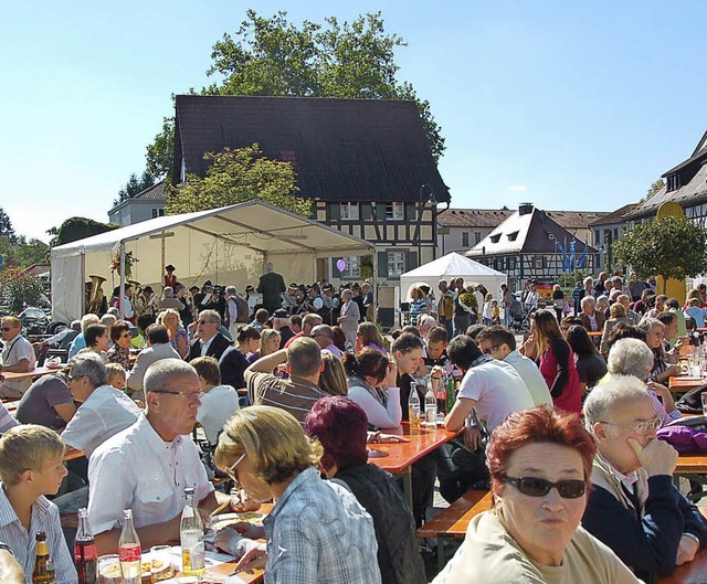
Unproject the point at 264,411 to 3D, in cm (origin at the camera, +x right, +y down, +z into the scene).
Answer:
(-29, 39, 281)

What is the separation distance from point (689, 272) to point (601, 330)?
48.5ft

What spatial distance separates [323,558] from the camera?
2.56 metres

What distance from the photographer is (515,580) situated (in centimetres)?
192

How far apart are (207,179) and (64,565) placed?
29.0 meters

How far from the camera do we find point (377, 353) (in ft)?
18.9

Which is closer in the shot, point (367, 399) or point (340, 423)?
point (340, 423)

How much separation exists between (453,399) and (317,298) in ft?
44.8

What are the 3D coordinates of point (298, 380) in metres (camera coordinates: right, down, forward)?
(-0.33, 0.53, 5.17)

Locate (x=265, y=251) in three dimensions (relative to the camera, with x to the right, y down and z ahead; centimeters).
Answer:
(-244, -114, 2384)

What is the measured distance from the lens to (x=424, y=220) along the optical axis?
134 feet

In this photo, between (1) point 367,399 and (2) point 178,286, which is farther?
(2) point 178,286

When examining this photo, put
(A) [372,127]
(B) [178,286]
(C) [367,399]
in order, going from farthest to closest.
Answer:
(A) [372,127]
(B) [178,286]
(C) [367,399]

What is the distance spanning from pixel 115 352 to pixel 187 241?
44.3 feet

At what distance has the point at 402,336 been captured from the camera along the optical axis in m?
6.56

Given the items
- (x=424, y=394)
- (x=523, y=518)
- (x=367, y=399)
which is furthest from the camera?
(x=424, y=394)

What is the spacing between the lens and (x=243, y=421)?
2771 mm

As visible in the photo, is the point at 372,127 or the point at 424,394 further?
the point at 372,127

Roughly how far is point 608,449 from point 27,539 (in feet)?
7.09

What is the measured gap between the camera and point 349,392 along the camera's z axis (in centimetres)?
574

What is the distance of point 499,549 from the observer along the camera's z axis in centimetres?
202

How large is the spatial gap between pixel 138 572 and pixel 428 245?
38373mm

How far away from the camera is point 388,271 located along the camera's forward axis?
41688 mm
